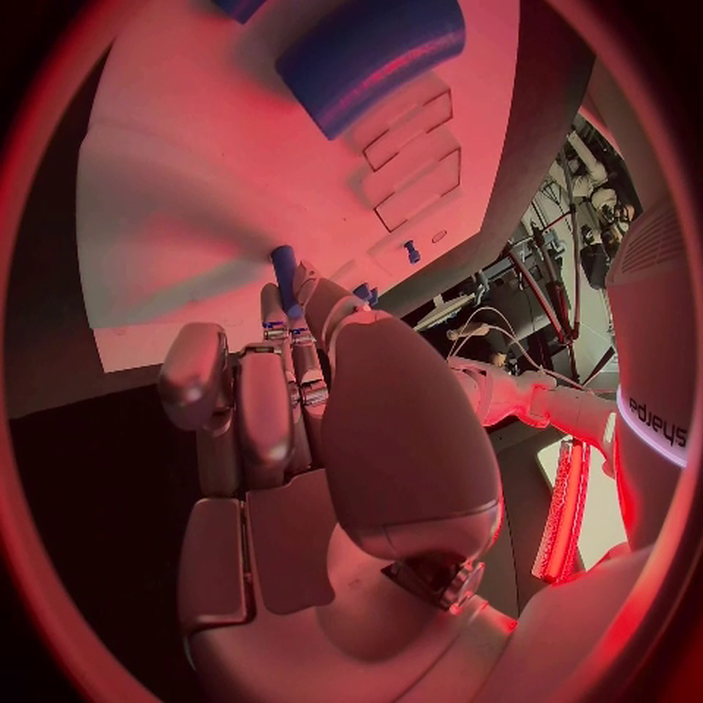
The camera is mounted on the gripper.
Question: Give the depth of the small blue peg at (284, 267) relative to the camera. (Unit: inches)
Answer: Roughly 4.9 in from the viewpoint.

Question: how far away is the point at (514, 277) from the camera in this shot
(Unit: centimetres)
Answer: Close to 116.7 cm.

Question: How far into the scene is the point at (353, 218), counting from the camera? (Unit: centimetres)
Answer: Maybe 14.6 cm.

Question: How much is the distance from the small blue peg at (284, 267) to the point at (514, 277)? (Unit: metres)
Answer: I get 1.772 m.

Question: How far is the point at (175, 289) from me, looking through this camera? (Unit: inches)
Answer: Roughly 4.3 in from the viewpoint.

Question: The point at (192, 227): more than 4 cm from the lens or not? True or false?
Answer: True

